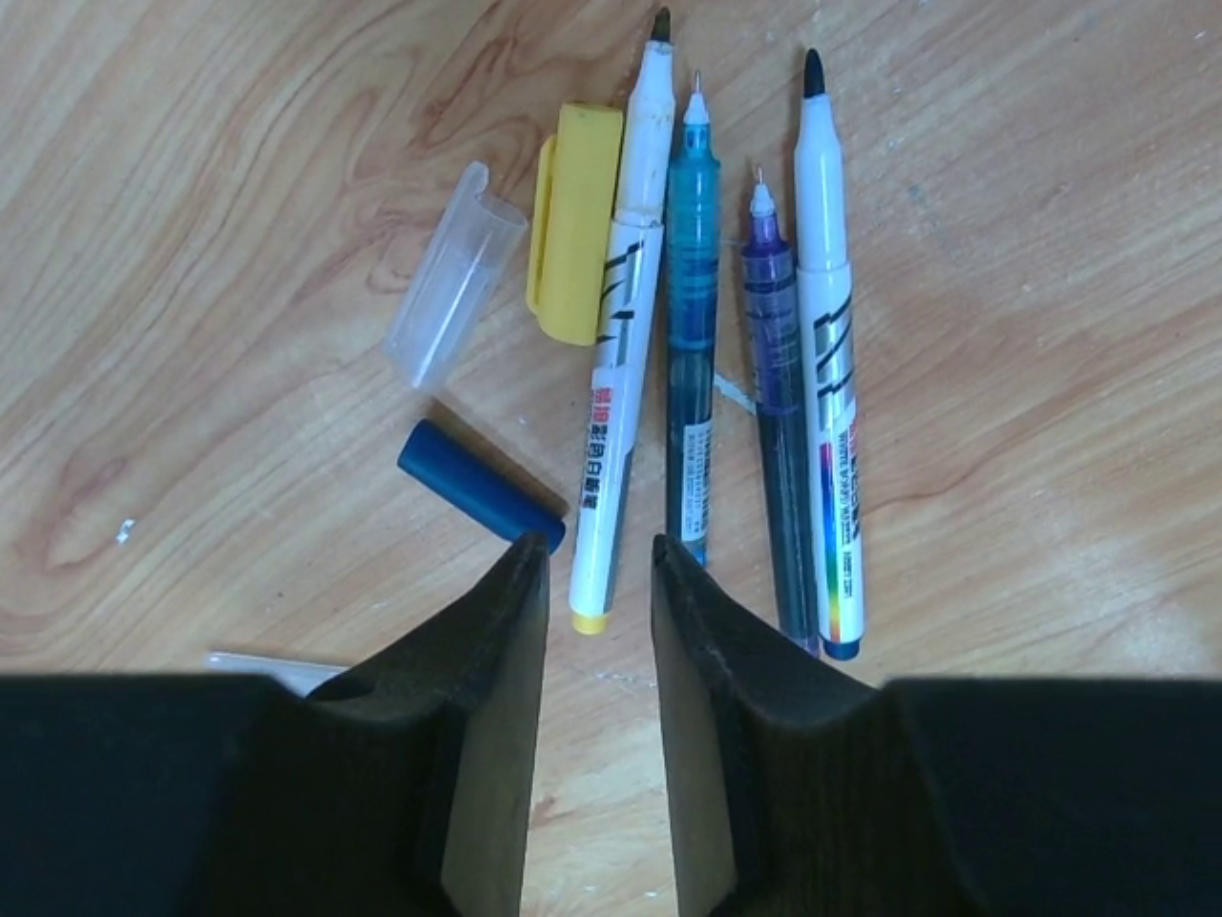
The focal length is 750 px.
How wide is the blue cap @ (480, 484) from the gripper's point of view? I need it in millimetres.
12 mm
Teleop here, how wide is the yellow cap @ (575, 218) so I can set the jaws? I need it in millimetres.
14 mm
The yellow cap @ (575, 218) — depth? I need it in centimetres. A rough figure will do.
13 cm
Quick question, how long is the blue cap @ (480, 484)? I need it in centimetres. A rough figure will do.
4 cm
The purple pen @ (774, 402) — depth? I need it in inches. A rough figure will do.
6 in
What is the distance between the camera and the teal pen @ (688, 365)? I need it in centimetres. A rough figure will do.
15 cm
